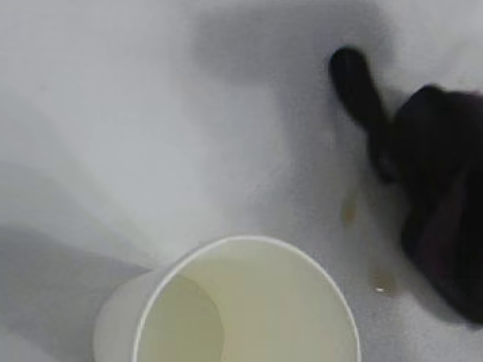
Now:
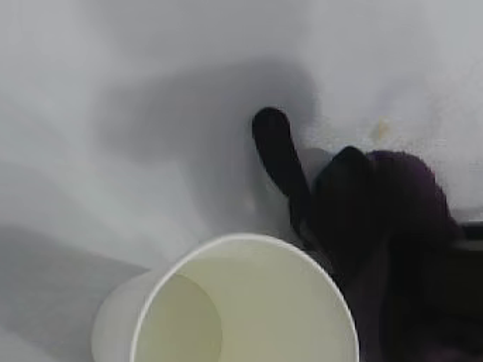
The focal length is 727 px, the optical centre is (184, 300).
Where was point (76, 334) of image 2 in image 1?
[78, 334]
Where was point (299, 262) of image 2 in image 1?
[301, 261]
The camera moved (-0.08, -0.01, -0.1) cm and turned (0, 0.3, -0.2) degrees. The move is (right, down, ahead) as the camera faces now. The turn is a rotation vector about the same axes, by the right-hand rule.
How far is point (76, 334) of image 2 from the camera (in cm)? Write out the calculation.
Same point in image 1: (78, 334)
Lens distortion: small
Without the rotation = (78, 334) rotated by (0, -0.3, 0.2) degrees = (74, 334)
Shift in x = 74 - 76 = -2 px, too small to triangulate
Estimated depth ≈ 26.2 cm
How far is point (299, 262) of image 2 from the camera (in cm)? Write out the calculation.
Same point in image 1: (301, 261)
Lens distortion: small
Without the rotation = (301, 261) rotated by (0, -0.3, 0.2) degrees = (297, 261)
Shift in x = 297 - 299 = -2 px, too small to triangulate
Estimated depth ≈ 20.7 cm
